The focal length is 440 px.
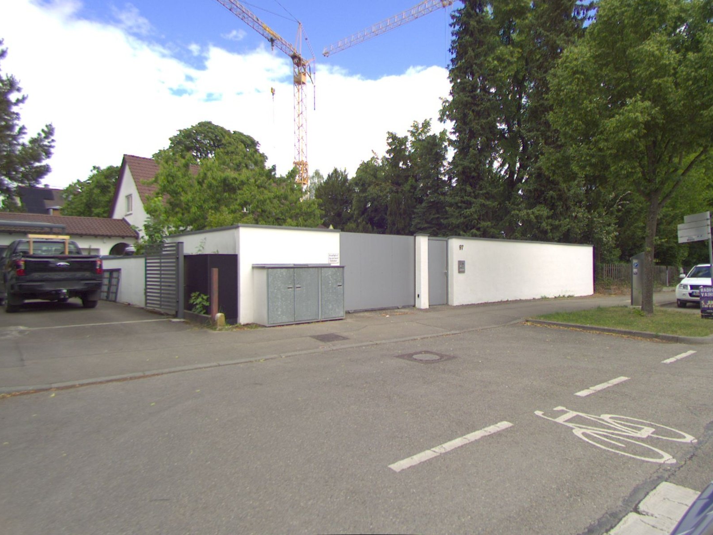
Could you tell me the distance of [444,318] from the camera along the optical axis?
11.4m

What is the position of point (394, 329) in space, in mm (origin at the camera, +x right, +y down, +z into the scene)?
(830, 1302, 9646)

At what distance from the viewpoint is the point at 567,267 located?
19.2 metres

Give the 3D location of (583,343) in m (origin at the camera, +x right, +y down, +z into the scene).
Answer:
(4.36, 1.40, 8.37)

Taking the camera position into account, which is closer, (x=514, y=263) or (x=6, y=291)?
(x=6, y=291)

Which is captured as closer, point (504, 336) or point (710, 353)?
point (710, 353)

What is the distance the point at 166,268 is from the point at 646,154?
520 inches

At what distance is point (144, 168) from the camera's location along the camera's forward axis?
28275 millimetres

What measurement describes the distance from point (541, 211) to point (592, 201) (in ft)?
23.5

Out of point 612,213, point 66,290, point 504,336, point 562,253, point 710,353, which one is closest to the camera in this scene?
point 710,353

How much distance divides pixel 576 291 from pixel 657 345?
1226 cm

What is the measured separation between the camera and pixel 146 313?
10773 millimetres

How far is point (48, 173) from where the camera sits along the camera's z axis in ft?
29.4

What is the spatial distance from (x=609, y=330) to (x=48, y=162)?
40.4ft

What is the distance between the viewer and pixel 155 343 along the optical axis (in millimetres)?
7566

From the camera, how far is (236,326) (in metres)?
9.54

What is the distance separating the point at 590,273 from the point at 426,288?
446 inches

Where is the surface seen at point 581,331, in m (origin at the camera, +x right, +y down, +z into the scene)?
(5.00, 1.38, 9.68)

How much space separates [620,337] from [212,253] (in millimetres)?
8767

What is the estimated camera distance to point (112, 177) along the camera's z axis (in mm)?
34822

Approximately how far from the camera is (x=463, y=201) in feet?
70.4

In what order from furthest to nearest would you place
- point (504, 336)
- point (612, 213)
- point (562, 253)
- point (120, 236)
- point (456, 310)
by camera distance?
point (120, 236), point (612, 213), point (562, 253), point (456, 310), point (504, 336)

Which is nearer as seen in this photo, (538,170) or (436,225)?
(538,170)
